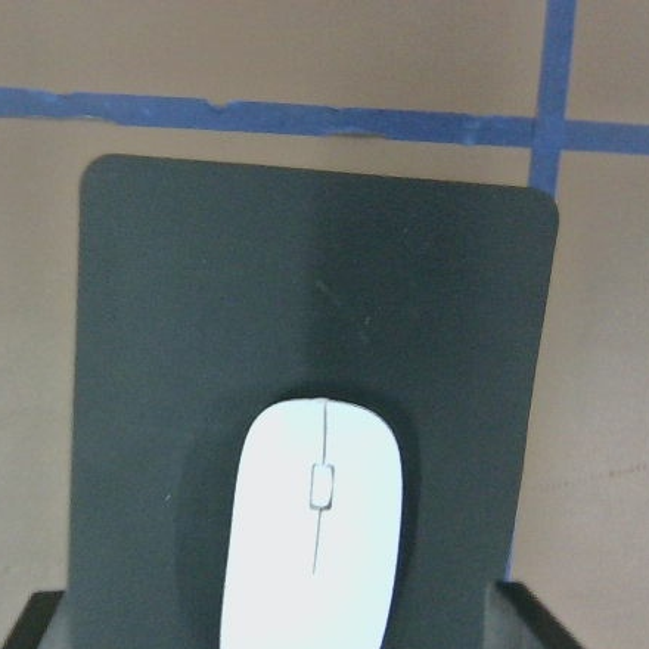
**Question:** What's the sideways correction so the jaws line up with the mouse? (Unit: millimeters) Answer in JSON. Use signs: + is right.
**Answer:** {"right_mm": 17}

**Question:** Along the gripper's forward direction, how far do the fingertips have left to the mouse? (Unit: millimeters) Answer in JSON.
**Answer:** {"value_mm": 68}

